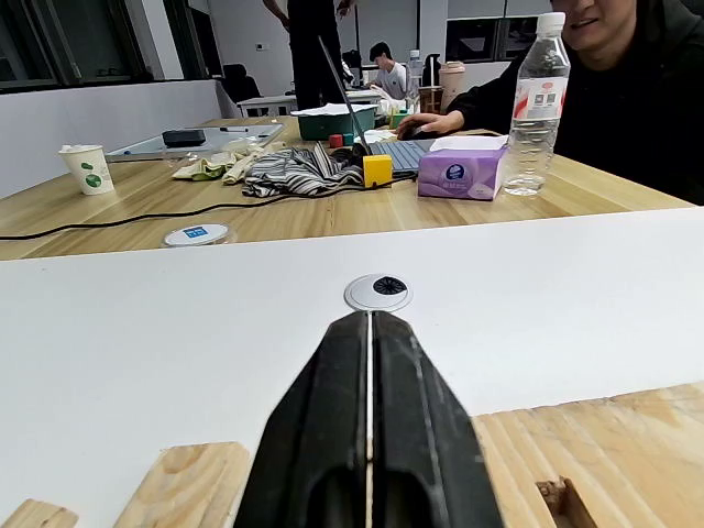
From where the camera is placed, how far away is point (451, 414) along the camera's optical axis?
61 millimetres

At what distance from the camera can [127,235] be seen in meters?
0.443

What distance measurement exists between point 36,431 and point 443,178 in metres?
0.511

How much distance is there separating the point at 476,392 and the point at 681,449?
0.286 ft

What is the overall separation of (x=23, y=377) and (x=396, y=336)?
27.8 centimetres

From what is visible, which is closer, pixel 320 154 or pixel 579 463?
pixel 579 463

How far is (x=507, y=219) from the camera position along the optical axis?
0.436m

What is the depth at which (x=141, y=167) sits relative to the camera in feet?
2.619

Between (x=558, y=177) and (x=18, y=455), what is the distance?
2.342 ft

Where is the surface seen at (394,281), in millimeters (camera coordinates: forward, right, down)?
(295, 30, -7)

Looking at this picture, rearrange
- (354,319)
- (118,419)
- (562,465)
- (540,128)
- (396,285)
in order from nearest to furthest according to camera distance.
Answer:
(354,319), (562,465), (118,419), (396,285), (540,128)

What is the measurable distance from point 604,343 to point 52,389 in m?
0.357

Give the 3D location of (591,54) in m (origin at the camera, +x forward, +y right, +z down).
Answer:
(0.689, 0.479, -0.489)

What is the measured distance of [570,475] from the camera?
0.420 ft

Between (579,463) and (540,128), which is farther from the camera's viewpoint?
(540,128)

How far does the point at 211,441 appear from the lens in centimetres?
17.5

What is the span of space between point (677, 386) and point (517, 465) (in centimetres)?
9.6

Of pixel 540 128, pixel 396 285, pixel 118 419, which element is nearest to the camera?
pixel 118 419

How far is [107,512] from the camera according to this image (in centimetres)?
14.7

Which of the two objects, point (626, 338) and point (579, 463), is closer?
point (579, 463)

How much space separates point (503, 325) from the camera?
0.239m

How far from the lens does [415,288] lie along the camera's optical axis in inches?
11.16

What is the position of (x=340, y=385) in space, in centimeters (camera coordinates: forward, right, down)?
(6.6, -0.4, 1.9)
